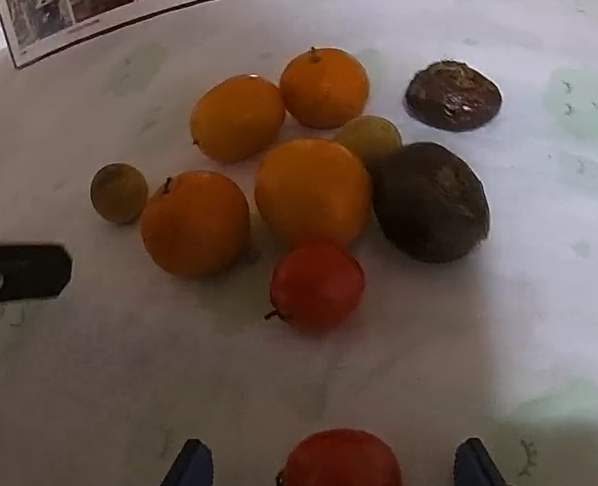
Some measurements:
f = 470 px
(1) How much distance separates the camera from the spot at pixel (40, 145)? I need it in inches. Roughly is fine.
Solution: Approximately 11 inches
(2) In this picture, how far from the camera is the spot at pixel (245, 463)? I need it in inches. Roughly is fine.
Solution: Approximately 5 inches
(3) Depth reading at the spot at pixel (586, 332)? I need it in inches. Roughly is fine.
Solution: Approximately 5 inches
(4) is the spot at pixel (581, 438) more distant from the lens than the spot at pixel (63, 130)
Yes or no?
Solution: No
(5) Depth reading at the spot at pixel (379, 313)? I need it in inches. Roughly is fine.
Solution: Approximately 6 inches
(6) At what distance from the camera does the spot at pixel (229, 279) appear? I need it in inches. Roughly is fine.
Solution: Approximately 6 inches
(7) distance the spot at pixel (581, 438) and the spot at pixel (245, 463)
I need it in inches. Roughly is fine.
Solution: Approximately 4 inches
